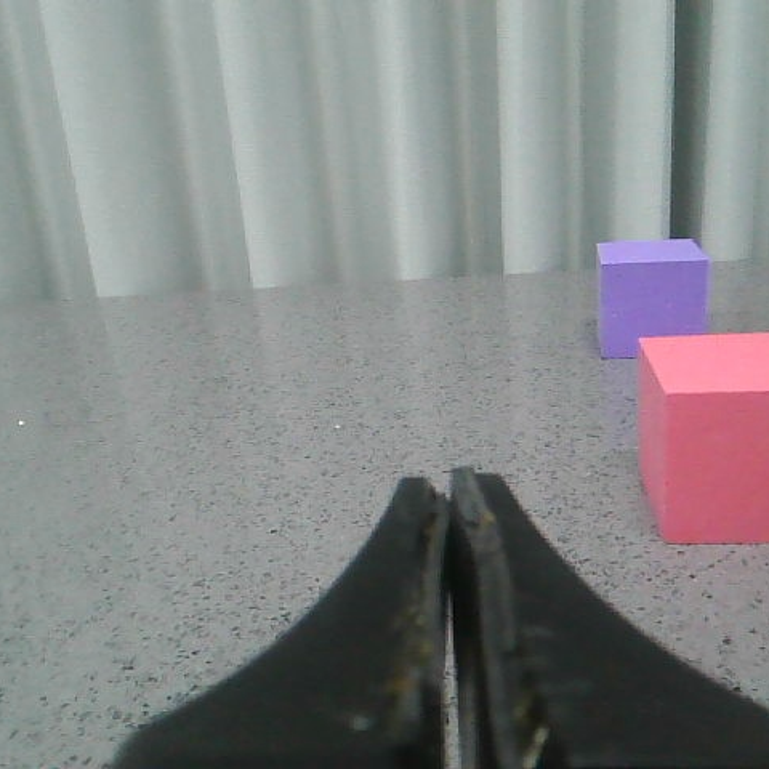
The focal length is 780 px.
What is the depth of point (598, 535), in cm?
29.9
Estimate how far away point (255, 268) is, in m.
0.71
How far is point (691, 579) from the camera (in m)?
0.27
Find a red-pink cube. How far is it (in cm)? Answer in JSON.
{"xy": [739, 409], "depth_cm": 27.1}
